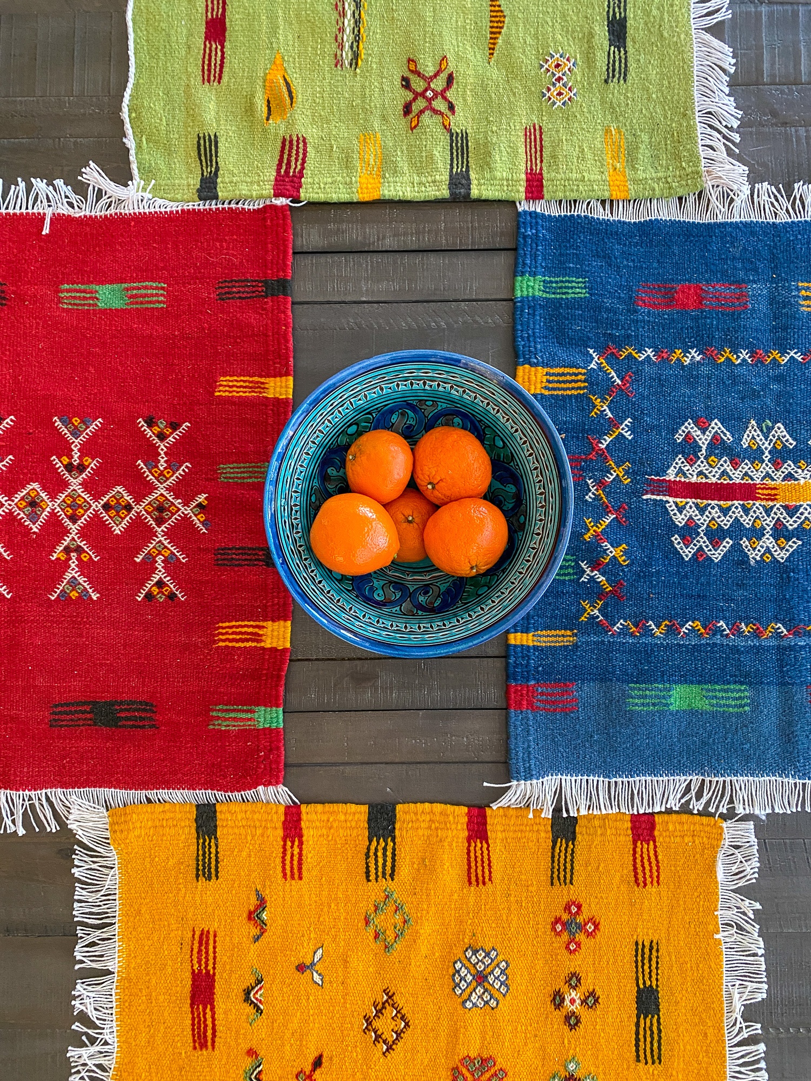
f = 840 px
the orange fruit located at (353, 535) depth estimate ... 668 mm
camera-to-blue ceramic bowl located at (420, 587) distance ... 737 mm
true distance the blue ceramic bowl located at (420, 587) to the spot at (424, 873) ... 291 mm
the spot at (32, 608) distance from lens ... 823 mm
the spot at (170, 498) camera depth ... 825 mm
